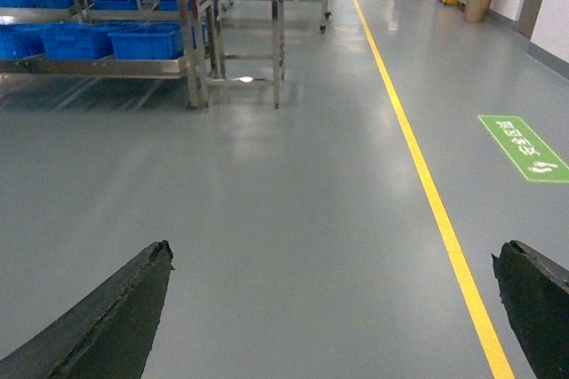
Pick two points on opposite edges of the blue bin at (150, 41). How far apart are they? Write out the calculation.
Actual size ≈ 39.7 cm
Opposite edges: (112, 43), (182, 40)
Size in pixels = √((182 − 112)² + (43 − 40)²) = 70 px
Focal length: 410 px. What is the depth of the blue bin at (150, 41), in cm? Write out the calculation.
Distance = focal length × actual size / size in pixels = 410 × 39.7 / 70 = 232.5 cm
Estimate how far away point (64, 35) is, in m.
2.372
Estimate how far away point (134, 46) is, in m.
2.338
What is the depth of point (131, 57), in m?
2.368
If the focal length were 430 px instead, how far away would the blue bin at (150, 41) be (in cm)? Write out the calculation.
Distance = focal length × actual size / size in pixels = 430 × 39.7 / 70 = 243.9 cm
